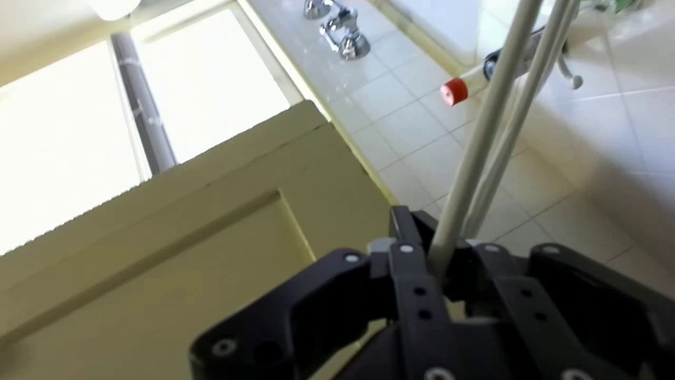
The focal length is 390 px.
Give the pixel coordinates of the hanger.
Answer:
(478,143)

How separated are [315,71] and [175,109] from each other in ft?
1.31

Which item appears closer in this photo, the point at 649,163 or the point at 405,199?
the point at 649,163

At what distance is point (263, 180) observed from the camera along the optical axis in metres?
0.34

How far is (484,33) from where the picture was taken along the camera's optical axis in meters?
0.65

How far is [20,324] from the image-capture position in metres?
0.31

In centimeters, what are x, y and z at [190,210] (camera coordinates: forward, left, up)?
(34.0, 13.2, -1.7)

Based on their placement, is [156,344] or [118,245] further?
[118,245]

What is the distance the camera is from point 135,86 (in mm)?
1018

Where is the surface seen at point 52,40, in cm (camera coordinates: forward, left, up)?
(116.1, 86.1, 45.4)

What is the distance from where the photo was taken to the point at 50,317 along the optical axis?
31.2 cm

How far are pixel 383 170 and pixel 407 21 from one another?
410mm

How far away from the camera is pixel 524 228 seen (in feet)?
1.99

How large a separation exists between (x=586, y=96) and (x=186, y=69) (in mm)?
1005

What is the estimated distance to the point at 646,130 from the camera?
1.532 ft

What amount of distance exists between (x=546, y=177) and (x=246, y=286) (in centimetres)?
55.3

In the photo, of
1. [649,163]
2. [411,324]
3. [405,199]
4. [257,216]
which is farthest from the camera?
[405,199]

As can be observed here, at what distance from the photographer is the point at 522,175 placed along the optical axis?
2.160ft
